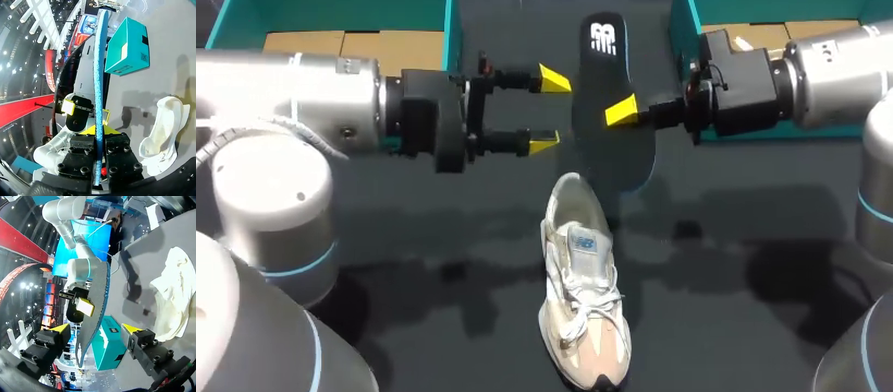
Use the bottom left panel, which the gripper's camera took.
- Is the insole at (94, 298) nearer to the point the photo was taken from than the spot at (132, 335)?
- no
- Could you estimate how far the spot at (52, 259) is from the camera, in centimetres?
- 577.8 cm
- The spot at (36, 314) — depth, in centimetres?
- 581.7 cm
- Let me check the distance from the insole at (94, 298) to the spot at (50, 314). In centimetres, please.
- 779.3 cm
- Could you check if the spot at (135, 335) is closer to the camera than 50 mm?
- no
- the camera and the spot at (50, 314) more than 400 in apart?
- no
